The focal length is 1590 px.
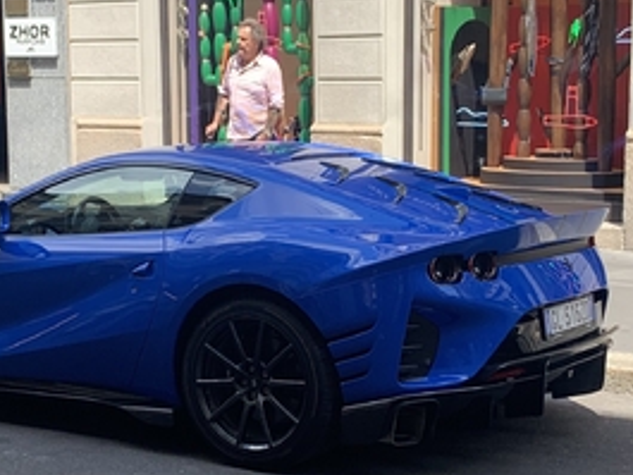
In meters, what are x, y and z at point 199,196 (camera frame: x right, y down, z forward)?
(-0.51, -0.18, 6.96)

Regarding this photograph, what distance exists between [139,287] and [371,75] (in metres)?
7.23

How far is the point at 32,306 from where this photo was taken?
7163mm

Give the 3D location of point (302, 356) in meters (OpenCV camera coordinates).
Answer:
(-0.06, 0.48, 6.37)

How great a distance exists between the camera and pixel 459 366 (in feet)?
20.6

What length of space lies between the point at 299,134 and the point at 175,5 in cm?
187

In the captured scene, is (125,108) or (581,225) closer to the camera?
(581,225)

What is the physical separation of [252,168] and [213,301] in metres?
0.67

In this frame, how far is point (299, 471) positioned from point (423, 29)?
26.1ft

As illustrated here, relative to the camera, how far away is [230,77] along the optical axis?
1336 centimetres

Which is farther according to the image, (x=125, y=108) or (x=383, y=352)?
(x=125, y=108)

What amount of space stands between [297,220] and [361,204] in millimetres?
279

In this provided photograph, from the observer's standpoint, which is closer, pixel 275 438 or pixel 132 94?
pixel 275 438

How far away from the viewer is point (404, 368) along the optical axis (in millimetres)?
6282

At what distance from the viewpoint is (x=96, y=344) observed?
22.8 feet

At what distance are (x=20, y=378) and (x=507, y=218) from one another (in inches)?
92.3

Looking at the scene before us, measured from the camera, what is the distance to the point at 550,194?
1367 centimetres

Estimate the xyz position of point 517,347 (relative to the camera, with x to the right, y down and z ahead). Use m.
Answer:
(0.81, 0.44, 6.42)

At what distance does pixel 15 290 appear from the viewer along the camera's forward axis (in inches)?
284

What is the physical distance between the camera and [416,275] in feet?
20.5

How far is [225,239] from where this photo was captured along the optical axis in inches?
261
